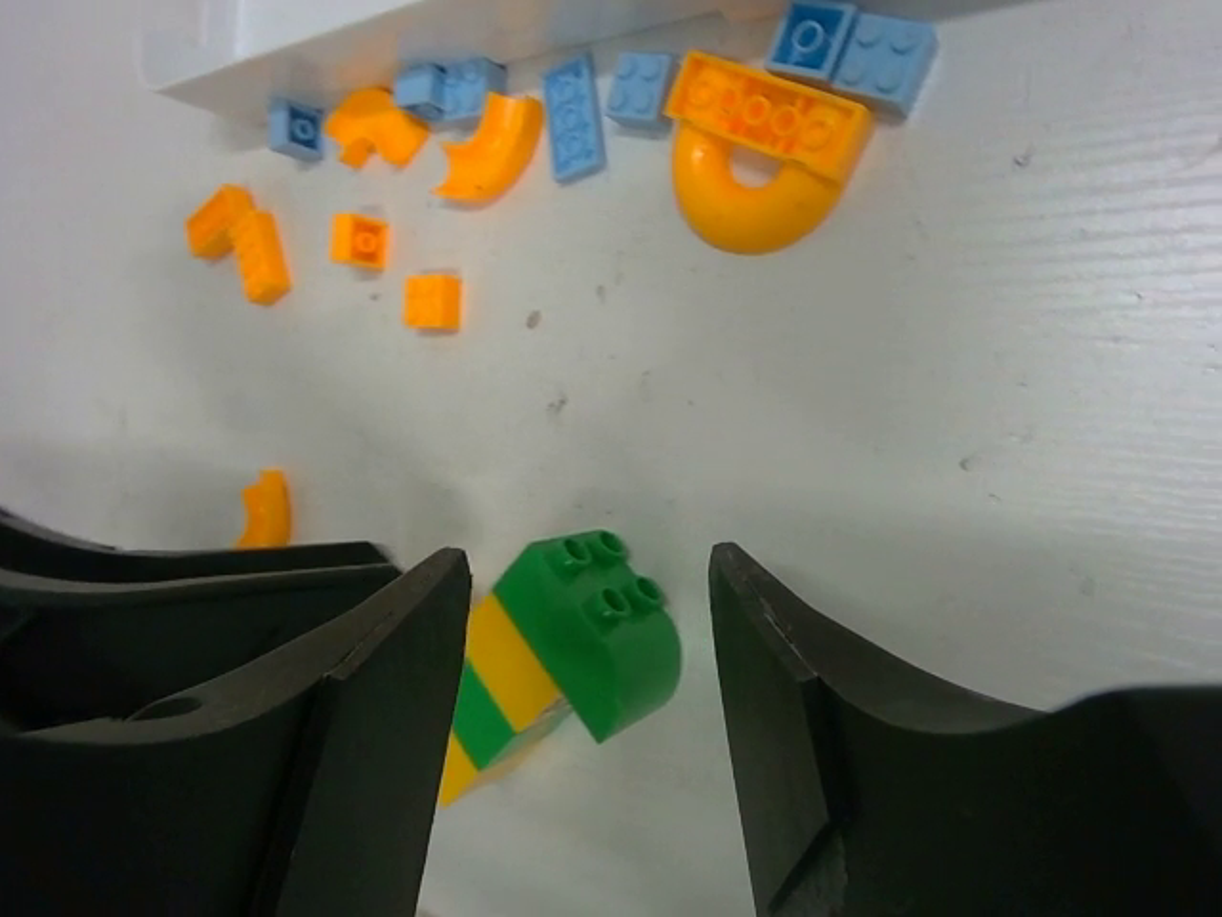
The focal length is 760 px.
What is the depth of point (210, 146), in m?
0.31
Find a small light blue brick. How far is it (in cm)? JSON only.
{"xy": [569, 94], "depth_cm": 20.9}
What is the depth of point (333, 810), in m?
0.08
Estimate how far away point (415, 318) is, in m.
0.23
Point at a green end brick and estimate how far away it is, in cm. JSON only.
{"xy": [596, 621], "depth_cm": 17.9}
